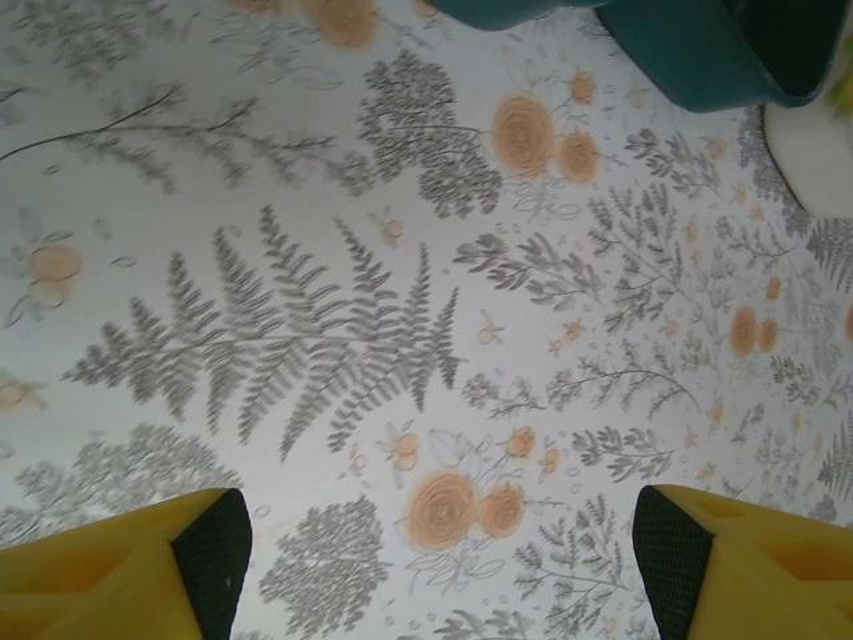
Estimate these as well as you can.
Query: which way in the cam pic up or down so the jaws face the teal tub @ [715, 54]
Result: up
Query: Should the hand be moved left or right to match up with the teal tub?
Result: right
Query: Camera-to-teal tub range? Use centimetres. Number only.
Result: 26.1
